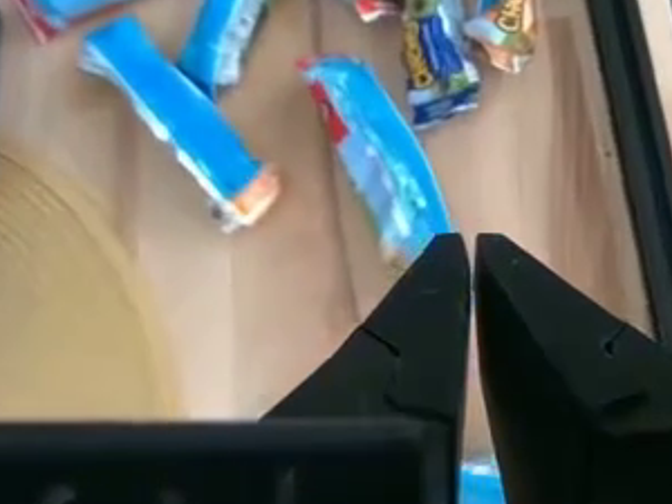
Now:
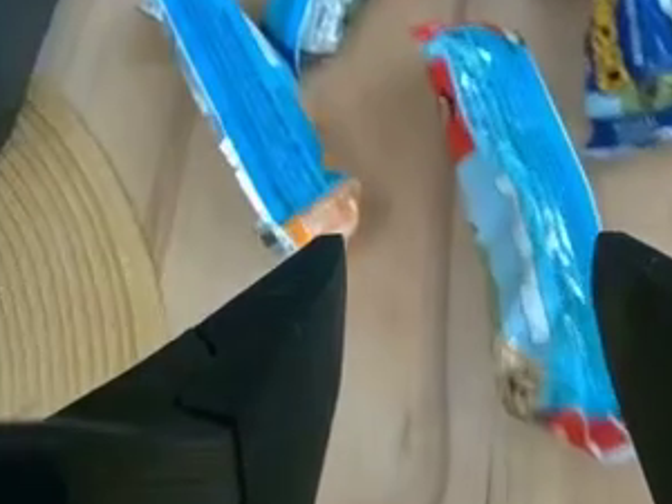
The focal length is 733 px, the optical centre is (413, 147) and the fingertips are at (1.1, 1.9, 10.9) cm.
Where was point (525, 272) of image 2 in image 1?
[391, 200]
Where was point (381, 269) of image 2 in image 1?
[295, 216]
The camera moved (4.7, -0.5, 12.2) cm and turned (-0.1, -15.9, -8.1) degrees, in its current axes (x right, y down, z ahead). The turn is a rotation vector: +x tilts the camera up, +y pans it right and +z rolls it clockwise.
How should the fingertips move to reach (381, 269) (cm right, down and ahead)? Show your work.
Match in image 1: (295, 216)
Lens distortion: small
With the camera's turn undone = (295, 216) rotated by (0.1, 15.9, 8.1) degrees = (491, 211)
Parallax in x = 491 − 381 = 110 px
Pixels from centre = 491 − 413 = 78 px
Depth = (focal length × move right − pixels from centre × move ahead) / parallax = (733 × 4.7 − 78 × 12.2) / 110 = (3445.1 − 951.6) / 110 = 2493.5 / 110 = 22.7 cm
Right of the camera = (x − centre x) × depth / focal length = (381 − 413) × 22.7 / 733 = -1.0 cm
Down from the camera = (y − centre y) × depth / focal length = (269 − 147) × 22.7 / 733 = 3.8 cm
From the fingertips = (right, down, depth) − fingertips = (-1.0, 3.8, 22.7) − (1.1, 1.9, 10.9) = (-2.1, 1.9, 11.8) cm
Between the fingers? no
